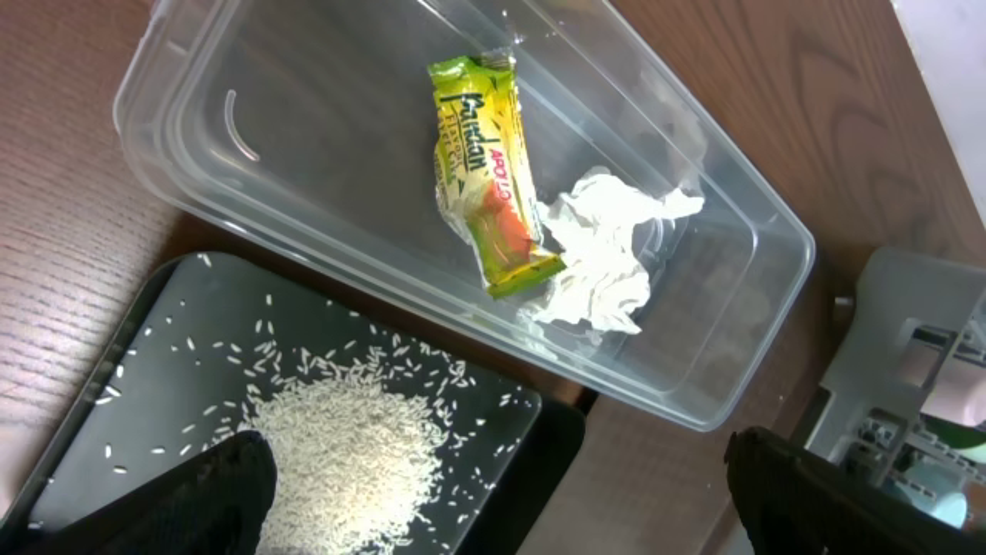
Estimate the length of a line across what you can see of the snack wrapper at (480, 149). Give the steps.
Real size ~ 12.6 cm
Opposite edges: (458, 57), (514, 291)
Apparent size = sqrt((514 - 458)**2 + (291 - 57)**2) = 241 px
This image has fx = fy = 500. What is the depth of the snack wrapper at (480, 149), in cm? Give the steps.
Distance from the camera = focal length * real size / apparent size = 500 * 12.6 / 241 = 26.1 cm
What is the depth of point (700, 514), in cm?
52.0
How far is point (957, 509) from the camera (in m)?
0.629
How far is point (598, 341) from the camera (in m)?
0.368
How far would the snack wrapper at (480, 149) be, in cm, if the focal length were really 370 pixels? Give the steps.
Distance from the camera = focal length * real size / apparent size = 370 * 12.6 / 241 = 19.3 cm
